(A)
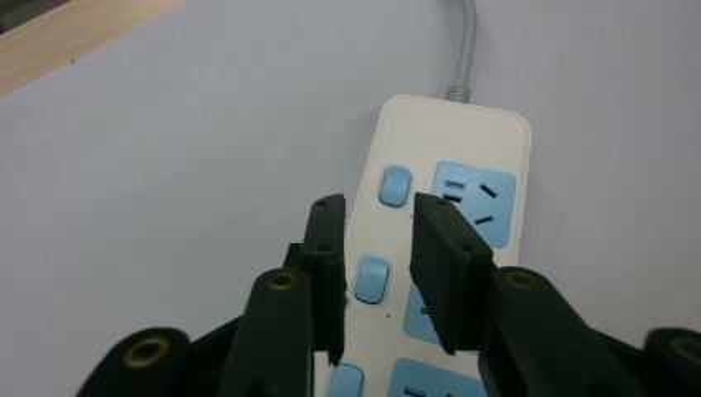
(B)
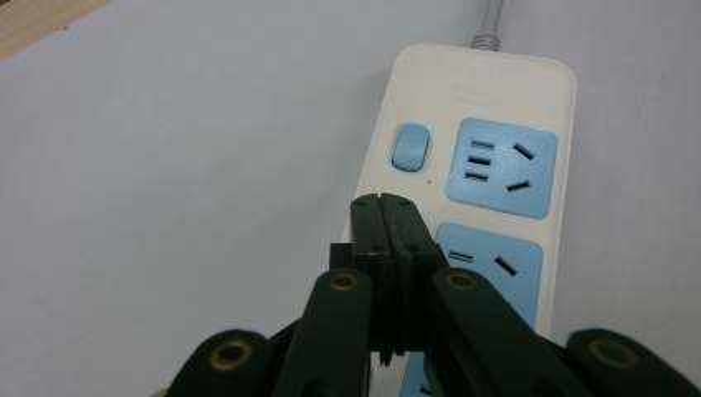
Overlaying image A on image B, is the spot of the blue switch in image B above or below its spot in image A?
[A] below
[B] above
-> B
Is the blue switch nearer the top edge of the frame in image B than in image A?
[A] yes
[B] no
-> A
